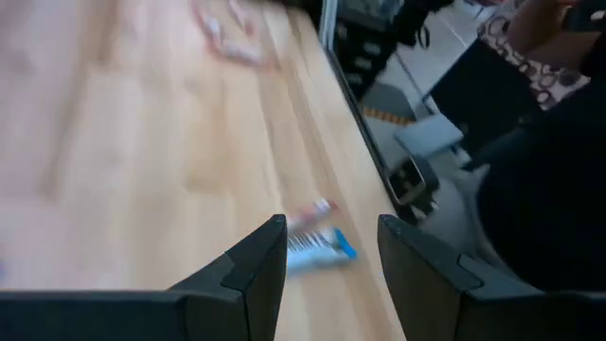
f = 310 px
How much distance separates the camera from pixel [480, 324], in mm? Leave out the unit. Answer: 53
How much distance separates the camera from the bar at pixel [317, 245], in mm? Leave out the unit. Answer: 269
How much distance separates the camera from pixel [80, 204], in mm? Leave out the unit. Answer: 225
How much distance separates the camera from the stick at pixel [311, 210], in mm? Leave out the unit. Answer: 296
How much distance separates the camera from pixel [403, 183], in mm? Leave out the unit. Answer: 346
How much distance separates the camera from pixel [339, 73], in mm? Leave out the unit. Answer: 505
